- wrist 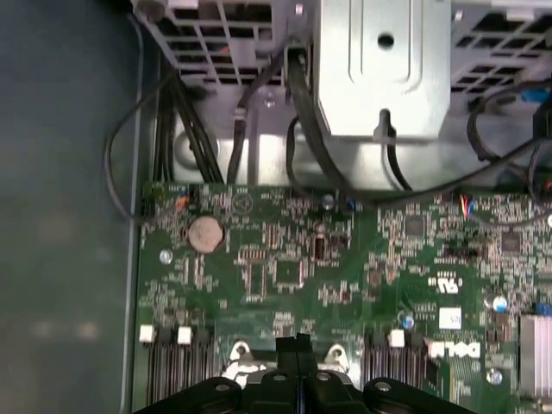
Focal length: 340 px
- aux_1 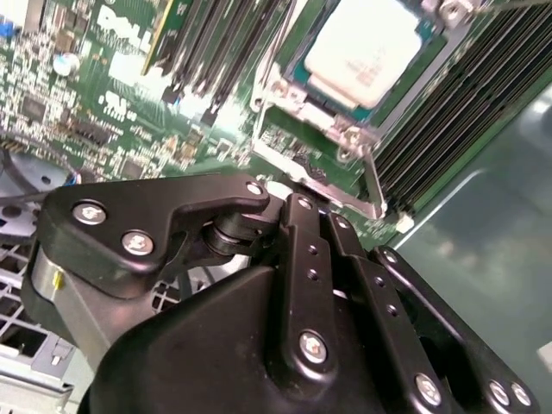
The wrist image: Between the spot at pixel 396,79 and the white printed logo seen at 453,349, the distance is 162 millimetres.
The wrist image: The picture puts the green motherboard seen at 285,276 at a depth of 202 millimetres.
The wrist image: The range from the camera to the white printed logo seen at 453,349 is 199 millimetres.
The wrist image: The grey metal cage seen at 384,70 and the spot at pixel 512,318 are 171 millimetres apart.
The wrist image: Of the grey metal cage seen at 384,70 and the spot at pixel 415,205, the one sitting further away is the spot at pixel 415,205.
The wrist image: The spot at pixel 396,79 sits 124 millimetres from the camera.
